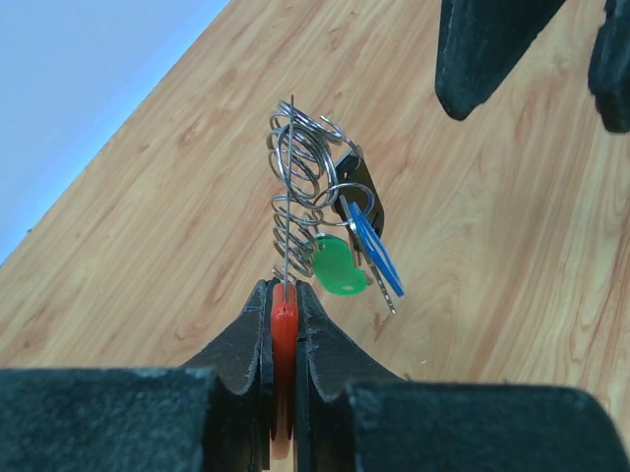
How far off is the surface at [60, 197] from whoever took this picture? Give it in centimeters. -> About 58.7 cm
how far away is the surface at [38, 305] from the camera in this shot
Give it in centimeters. -> About 47.5 cm
the camera and the surface at [530, 277] less than 20 cm apart? (Y/N) -> N
Could you check if the surface at [330, 73] is closer to the camera than 100 cm? (Y/N) -> Y
hey which is further back, the surface at [539, 371] or the surface at [309, 337] -> The surface at [539, 371]
How far away does the surface at [94, 206] sit from the point where this was shot? Give it in centimeters. -> About 54.6 cm
Calculate the distance from the surface at [38, 305] to the surface at [539, 371]. Give it in centimeters. -> About 50.8 cm
